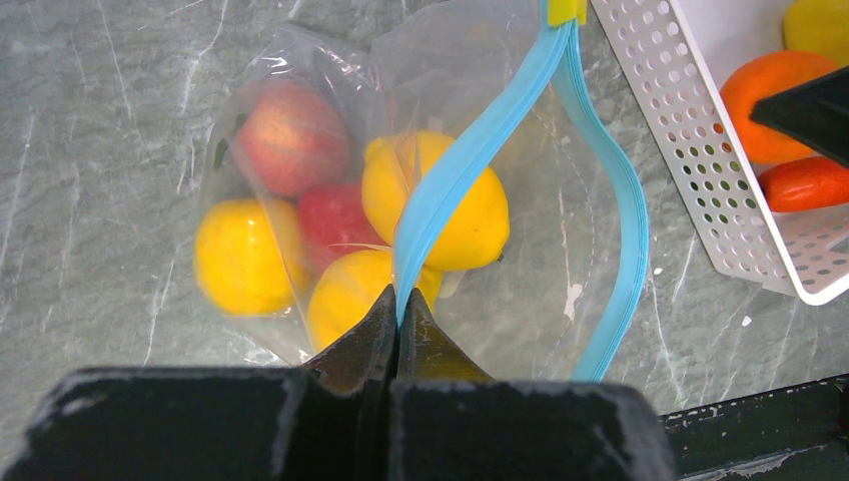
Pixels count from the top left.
Input: After the wrist spins the camera half a turn around its viewing axis, where would the yellow lemon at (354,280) be relative to the red pepper at (803,184): right or left?
Output: right
Input: If the camera photo were rotated 180 degrees, which side of the red pepper at (803,184) would the yellow lemon appear on: right or left?
Output: right
Input: After a quarter turn clockwise of the image, which of the yellow fruit at (239,271) or the red pepper at (803,184) lies closer to the right edge?
Output: the red pepper
